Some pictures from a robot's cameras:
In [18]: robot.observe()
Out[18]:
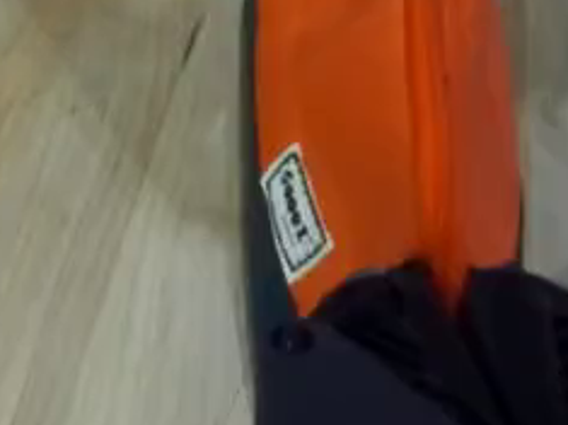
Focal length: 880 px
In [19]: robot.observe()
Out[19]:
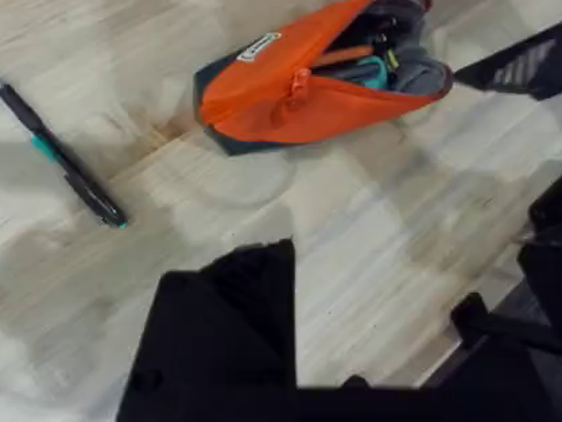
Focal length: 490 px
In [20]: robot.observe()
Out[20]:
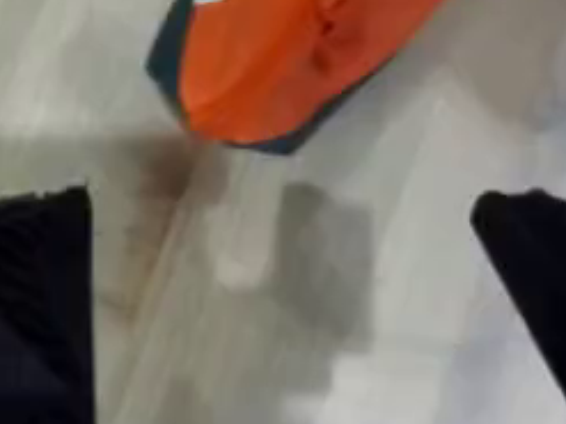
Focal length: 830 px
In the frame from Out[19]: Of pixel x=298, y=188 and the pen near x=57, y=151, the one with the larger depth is pixel x=298, y=188.
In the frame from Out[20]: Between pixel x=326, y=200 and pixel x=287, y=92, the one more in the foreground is pixel x=287, y=92.
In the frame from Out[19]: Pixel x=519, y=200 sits 58.9 cm from the camera.
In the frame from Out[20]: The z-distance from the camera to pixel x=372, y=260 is 39.4 cm.
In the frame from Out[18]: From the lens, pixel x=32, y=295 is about 27.5 cm away.
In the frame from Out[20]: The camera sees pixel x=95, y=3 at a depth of 36.4 cm.
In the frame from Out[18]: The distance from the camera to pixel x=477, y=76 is 23.9 cm.
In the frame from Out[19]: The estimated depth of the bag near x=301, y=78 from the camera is 35.1 cm.
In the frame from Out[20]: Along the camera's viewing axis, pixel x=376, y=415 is 39.3 cm out.
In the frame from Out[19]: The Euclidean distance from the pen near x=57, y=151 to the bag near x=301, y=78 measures 18.9 cm.
